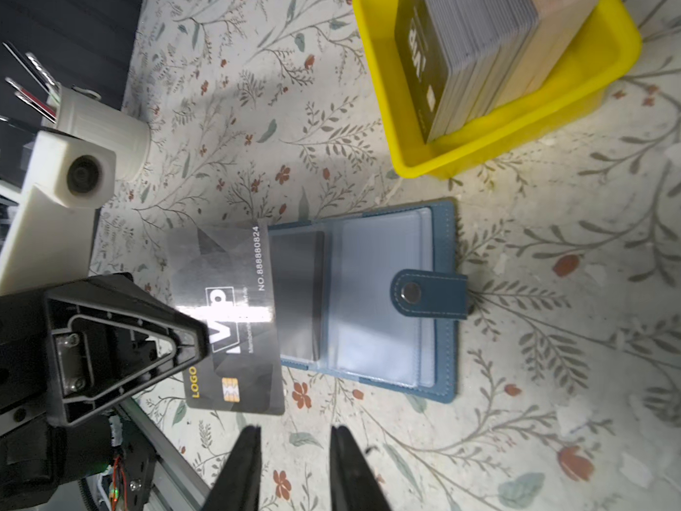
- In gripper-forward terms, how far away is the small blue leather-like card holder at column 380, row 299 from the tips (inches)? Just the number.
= 4.2
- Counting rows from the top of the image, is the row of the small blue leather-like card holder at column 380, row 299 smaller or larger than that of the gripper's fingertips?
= smaller
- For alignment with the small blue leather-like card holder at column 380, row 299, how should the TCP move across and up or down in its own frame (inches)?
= 1.9 to the right, 0.9 down
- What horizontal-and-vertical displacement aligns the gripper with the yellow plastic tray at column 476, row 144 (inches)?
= 3.1 to the right, 2.6 up
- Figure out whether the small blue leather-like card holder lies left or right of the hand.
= right
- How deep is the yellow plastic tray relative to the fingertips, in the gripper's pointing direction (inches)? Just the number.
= 3.6
